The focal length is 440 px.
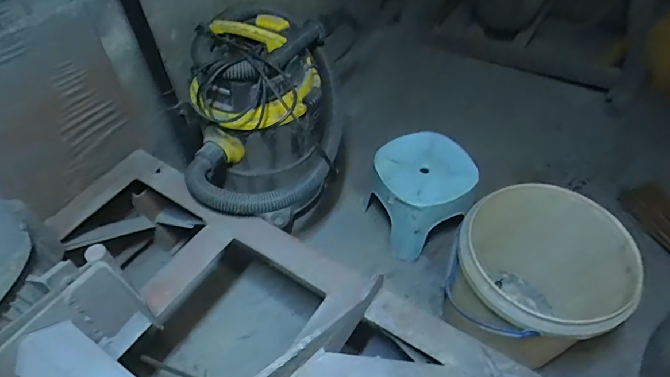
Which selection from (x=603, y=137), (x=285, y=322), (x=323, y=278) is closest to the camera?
(x=323, y=278)

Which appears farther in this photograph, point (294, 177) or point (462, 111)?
point (462, 111)

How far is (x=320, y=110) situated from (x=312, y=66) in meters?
0.097

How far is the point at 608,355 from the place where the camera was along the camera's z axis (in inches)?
34.24

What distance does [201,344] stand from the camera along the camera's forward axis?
2.979 ft

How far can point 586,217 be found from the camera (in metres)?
0.798

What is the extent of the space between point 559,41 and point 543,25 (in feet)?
0.244

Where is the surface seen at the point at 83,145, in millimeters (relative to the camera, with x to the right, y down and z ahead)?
(-469, -80, 814)

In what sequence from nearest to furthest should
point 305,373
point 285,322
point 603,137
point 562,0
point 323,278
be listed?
1. point 305,373
2. point 323,278
3. point 285,322
4. point 603,137
5. point 562,0

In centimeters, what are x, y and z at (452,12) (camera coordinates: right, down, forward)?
(38.1, -57.3, 149.0)

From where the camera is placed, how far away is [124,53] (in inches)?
32.88

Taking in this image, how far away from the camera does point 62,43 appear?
718 millimetres

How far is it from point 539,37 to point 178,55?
41.58 inches

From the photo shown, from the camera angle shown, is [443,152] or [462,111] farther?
[462,111]

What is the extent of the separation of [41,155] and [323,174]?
0.495 meters

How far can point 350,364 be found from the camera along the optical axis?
0.553 m

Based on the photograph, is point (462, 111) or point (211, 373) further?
point (462, 111)

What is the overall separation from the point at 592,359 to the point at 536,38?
95.0cm

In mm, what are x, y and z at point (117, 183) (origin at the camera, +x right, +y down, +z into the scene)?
(-427, -8, 855)

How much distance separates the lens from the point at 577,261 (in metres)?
0.871

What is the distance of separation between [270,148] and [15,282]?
562 mm

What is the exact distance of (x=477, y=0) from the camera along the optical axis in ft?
4.679

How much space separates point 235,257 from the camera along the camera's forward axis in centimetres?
107.7
